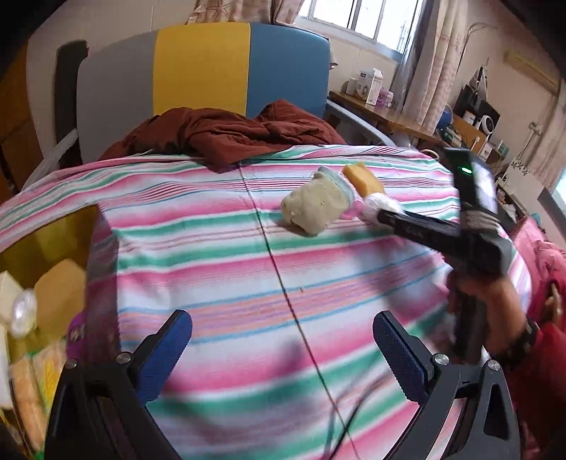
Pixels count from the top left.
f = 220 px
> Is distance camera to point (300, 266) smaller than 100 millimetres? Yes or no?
no
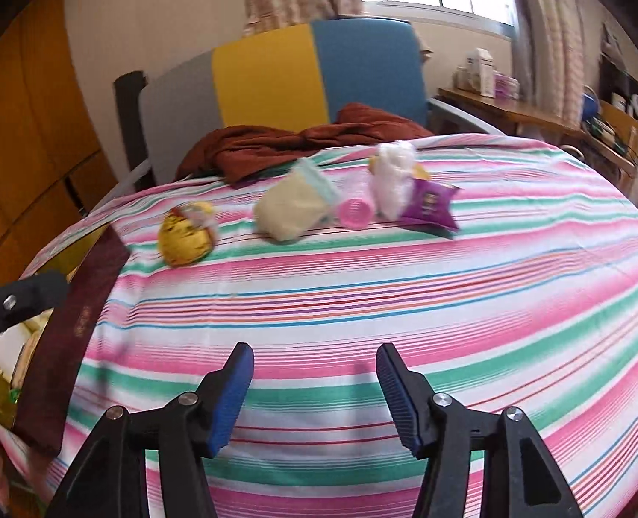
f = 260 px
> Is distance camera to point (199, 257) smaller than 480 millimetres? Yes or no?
yes
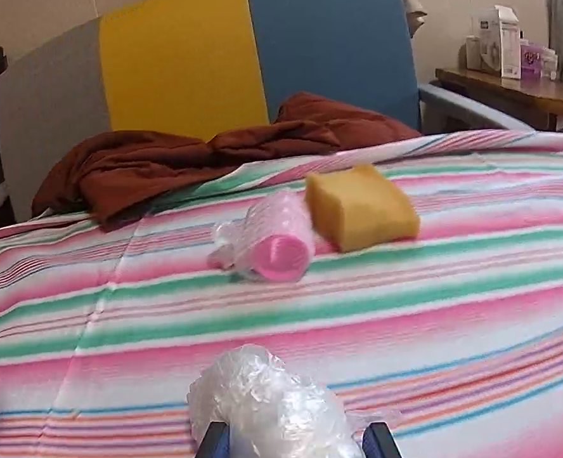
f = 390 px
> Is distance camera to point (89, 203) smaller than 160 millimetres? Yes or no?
no
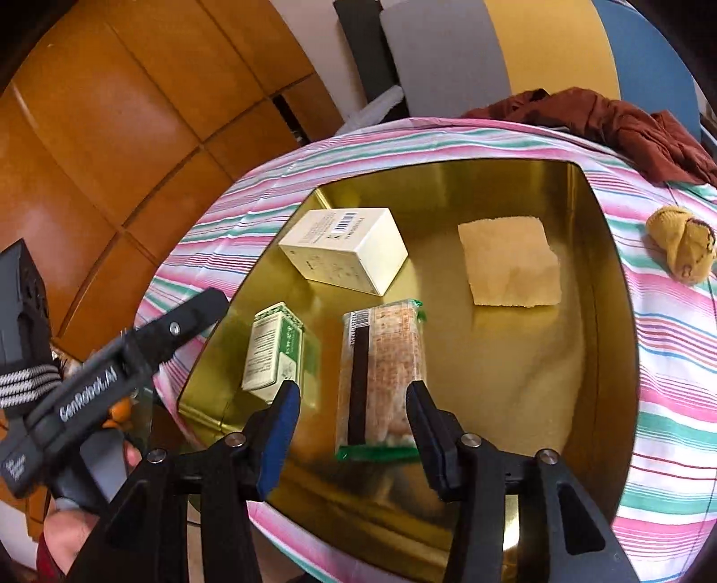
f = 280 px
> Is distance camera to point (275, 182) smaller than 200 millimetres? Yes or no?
no
